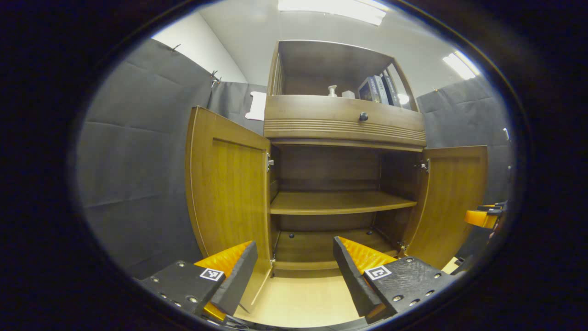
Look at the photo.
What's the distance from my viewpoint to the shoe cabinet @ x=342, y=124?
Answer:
7.9 inches, roughly.
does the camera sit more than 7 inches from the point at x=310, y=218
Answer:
Yes
